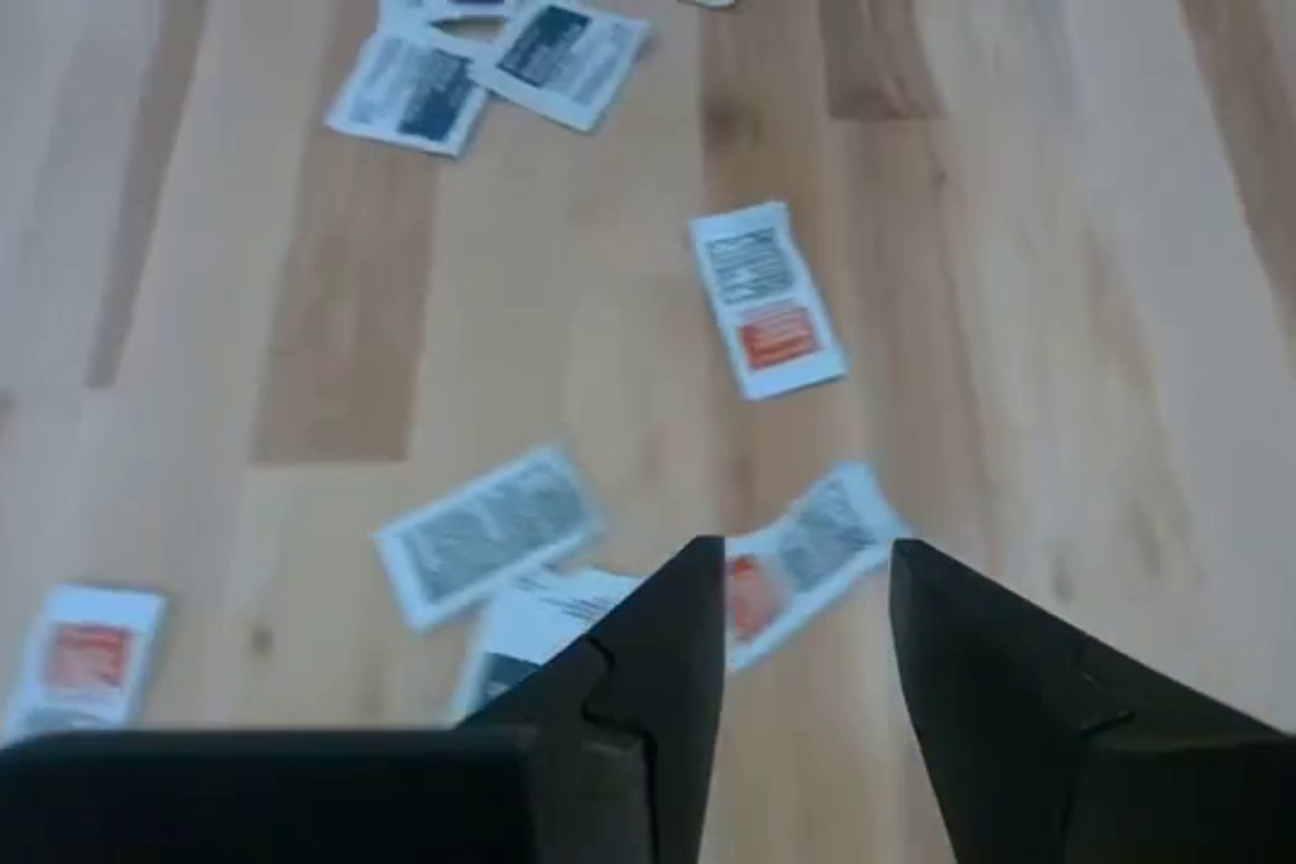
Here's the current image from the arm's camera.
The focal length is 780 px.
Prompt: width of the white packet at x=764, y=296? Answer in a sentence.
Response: From the image, the width of the white packet at x=764, y=296 is estimated at 3.1 cm.

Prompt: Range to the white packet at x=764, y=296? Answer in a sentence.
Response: Looking through the camera, the white packet at x=764, y=296 is about 23.8 cm away.

